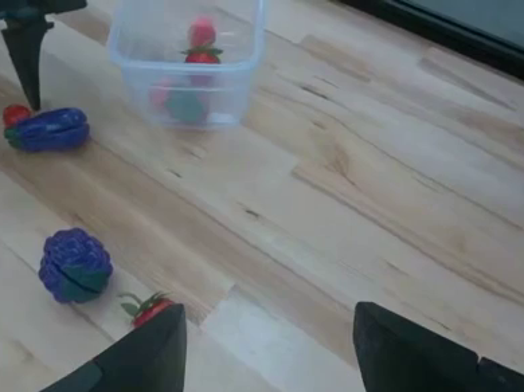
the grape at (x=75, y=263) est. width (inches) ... 1.9
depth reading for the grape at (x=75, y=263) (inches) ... 11.6
